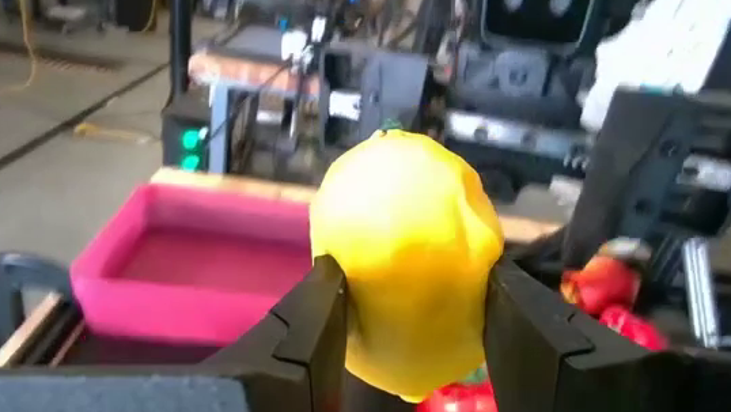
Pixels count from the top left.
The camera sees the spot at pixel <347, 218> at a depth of 0.099 m.
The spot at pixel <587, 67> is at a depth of 0.174 m.
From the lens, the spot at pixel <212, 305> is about 0.381 m away.
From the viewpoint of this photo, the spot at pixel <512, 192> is 0.198 m away.
